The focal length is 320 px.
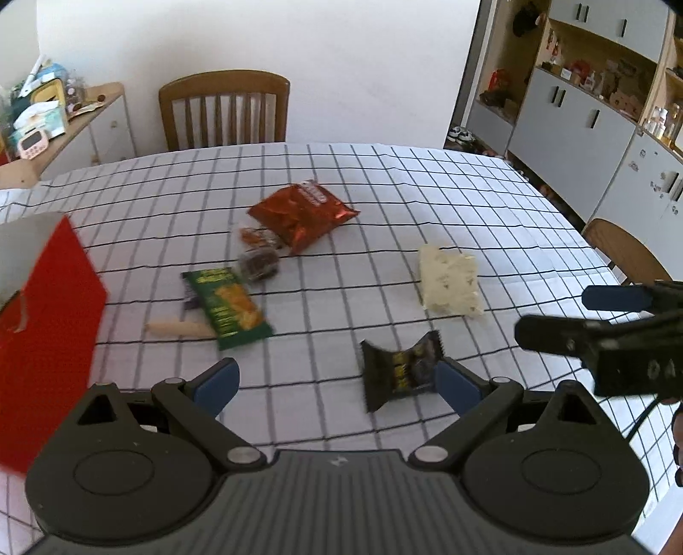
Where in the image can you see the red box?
[47,342]

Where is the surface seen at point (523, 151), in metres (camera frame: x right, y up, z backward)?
(1.478, 1.052, -2.060)

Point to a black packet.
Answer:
[399,369]

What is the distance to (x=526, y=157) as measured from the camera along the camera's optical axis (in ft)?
6.729

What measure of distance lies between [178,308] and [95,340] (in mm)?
92

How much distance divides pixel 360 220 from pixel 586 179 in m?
2.080

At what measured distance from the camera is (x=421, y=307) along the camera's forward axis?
0.306m

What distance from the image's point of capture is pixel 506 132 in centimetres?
219.4

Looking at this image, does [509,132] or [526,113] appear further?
[509,132]

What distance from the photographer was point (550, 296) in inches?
13.24

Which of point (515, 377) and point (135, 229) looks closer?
point (515, 377)

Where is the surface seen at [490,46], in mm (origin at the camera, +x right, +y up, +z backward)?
(1381, 2141, -2029)

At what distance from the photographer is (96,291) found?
24.5cm

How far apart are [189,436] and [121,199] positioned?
45.1 cm

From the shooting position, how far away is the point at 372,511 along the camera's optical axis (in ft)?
0.144

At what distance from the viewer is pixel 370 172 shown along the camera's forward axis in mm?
472

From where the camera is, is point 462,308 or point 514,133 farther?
point 514,133

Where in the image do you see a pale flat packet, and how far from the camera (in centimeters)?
(448, 282), 30.0 centimeters

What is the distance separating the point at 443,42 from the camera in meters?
0.897

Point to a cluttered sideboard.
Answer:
[64,124]

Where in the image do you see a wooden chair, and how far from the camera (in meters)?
(226, 82), 0.834 meters

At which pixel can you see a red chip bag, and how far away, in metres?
[303, 216], 0.323 metres

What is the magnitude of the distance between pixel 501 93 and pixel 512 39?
59.1 cm
